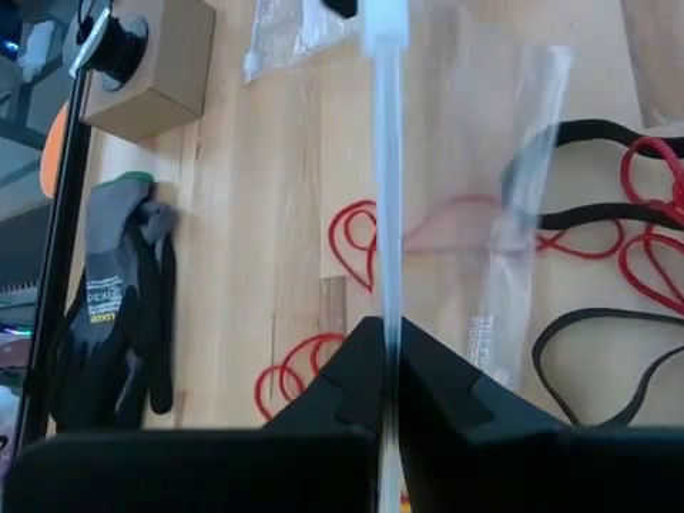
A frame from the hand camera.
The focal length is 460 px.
Depth of the point at (96, 398) from the viewer?
A: 658 millimetres B: 187 millimetres C: 350 millimetres D: 100 millimetres
C
Tell me the distance from the camera to the point at (207, 44).
A: 246 millimetres B: 669 millimetres C: 1105 millimetres D: 405 millimetres
D
is the camera less than 500 millimetres away from the point at (520, 250)
A: No B: Yes
B
does the point at (364, 305) sit closer to the lens than the point at (562, 131) does
A: Yes B: No
B
How far does the camera sit from the point at (364, 382)?
A: 71 millimetres B: 109 millimetres
A
Compute the depth of the point at (232, 309) in camera coordinates.
A: 324 millimetres B: 650 millimetres C: 1304 millimetres
A
Estimate the true distance between the point at (232, 309) and the point at (520, 250).
A: 196 millimetres B: 93 millimetres
A
